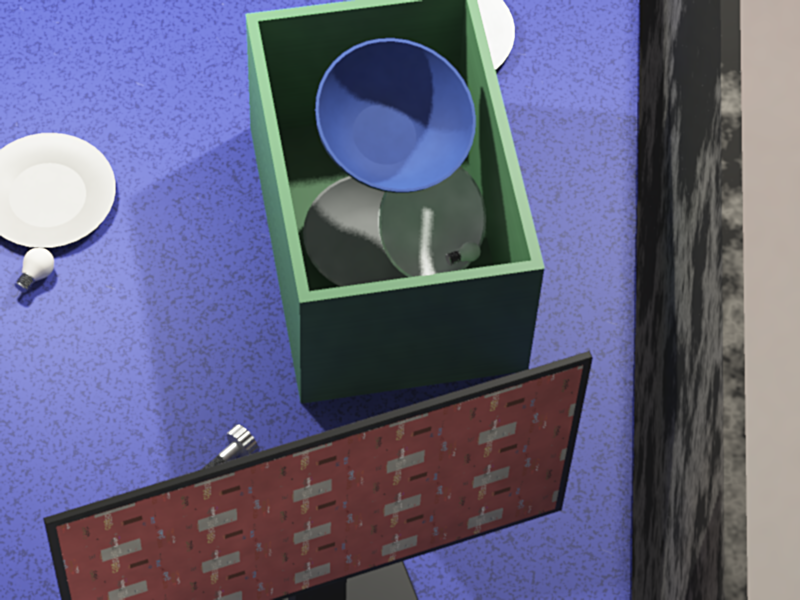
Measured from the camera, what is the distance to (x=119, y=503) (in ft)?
6.858

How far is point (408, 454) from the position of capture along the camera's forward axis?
2.211 m

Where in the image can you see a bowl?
(432, 224)

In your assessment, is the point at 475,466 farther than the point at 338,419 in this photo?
No

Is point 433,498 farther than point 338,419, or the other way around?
point 338,419

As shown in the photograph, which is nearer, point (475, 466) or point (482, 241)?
point (475, 466)

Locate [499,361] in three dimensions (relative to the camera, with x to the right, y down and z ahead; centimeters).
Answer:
(11.1, 6.9, 266.9)

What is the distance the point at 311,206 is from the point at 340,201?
0.137 ft

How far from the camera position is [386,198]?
8.791 feet

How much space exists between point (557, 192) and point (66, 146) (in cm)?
58.1

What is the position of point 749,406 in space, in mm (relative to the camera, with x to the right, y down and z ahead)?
(547, 167, 3750)

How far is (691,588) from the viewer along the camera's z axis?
91.20 inches

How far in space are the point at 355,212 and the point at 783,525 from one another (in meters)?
1.155

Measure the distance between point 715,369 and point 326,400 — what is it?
568 mm

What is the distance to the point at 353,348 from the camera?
258.4 cm

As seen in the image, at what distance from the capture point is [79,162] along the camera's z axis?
9.236 ft

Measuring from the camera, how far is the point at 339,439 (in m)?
2.137

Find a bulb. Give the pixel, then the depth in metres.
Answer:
(34, 268), 2.715 metres

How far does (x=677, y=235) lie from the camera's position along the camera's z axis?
2665mm
